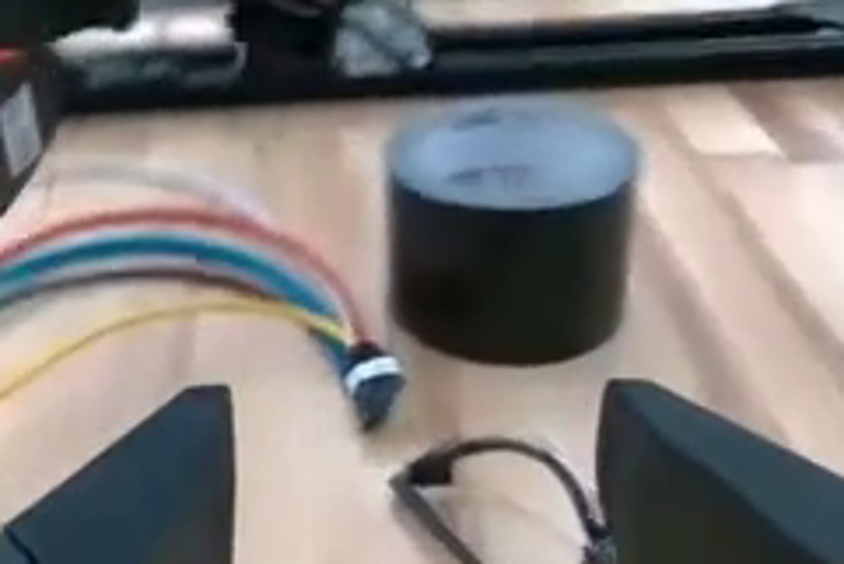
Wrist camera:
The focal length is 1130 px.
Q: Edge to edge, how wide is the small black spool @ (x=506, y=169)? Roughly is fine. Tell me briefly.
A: About 9 centimetres, judging by the image.
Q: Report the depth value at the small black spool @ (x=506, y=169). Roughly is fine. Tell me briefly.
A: Close to 46 centimetres.
